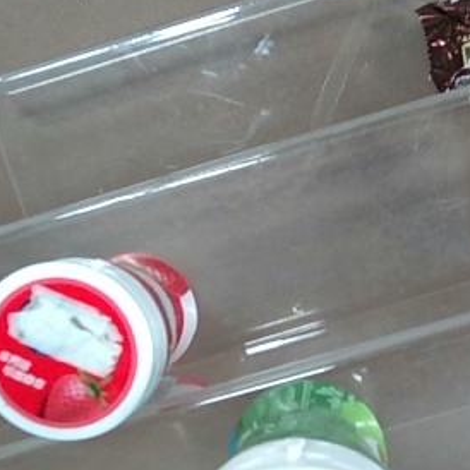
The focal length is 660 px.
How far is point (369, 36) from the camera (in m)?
0.35
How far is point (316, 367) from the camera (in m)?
0.22
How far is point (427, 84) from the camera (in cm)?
35.2
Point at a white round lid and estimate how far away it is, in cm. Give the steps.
Pixel: (67, 337)
Endpoints: (2, 281), (133, 412)
Size in pixels = √((133 - 2)² + (412 - 281)²) = 185 px
Actual size ≈ 5.4 cm
Distance = focal length × actual size / size in pixels = 660 × 5.4 / 185 = 19.3 cm
